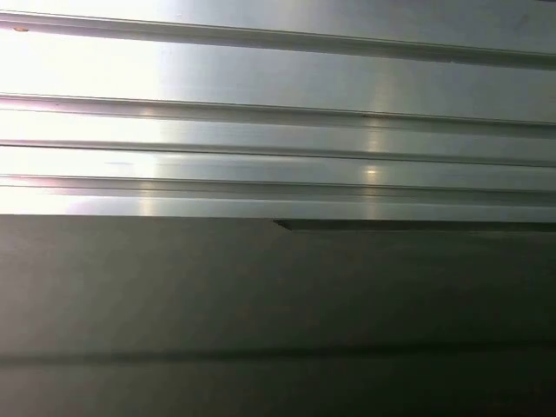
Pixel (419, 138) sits 21.6 cm from the camera.
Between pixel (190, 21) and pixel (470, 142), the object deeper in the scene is pixel (470, 142).
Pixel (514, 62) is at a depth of 20.4 cm.
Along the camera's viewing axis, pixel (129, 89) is 18.2 cm out.
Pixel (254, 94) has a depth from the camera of 19.0 cm.
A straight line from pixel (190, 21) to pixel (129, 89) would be 4.8 cm long.
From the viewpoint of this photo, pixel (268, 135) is 20.7 cm away.
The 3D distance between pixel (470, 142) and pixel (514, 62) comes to 5.0 cm.
